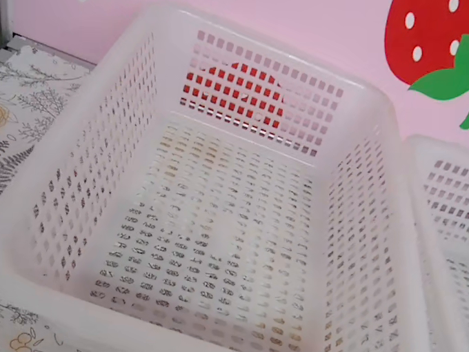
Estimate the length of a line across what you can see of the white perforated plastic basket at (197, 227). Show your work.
Real size ≈ 26.6 cm
Opposite edges: (37, 144), (420, 272)
Size in the image = √((420 - 37)² + (272 - 144)²) = 404 px
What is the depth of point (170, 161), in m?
0.46
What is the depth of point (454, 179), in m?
0.48
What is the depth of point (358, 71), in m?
0.53
